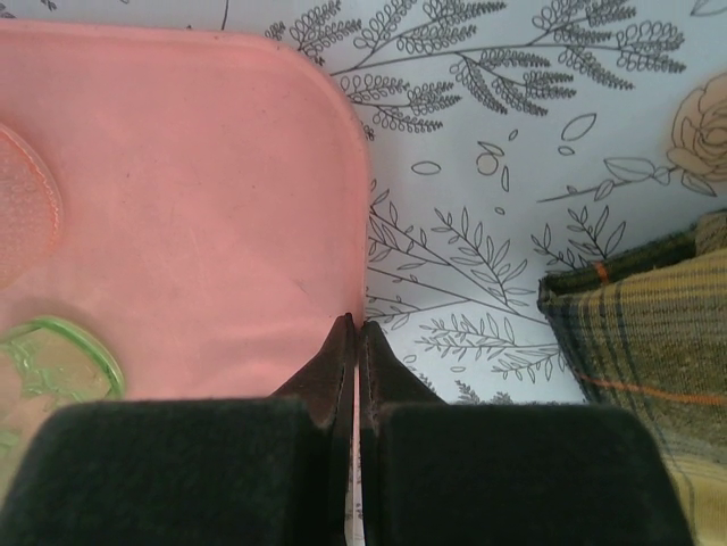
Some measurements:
Q: More than 0.3 metres between the camera and the spot at pixel x=122, y=149?
A: No.
Q: More than 0.1 metres between the camera and the spot at pixel x=209, y=371?
A: Yes.
Q: More than 0.2 metres between the camera and the spot at pixel x=367, y=35?
A: No.
Q: More than 0.29 metres between the camera and the spot at pixel x=316, y=242?
A: No.
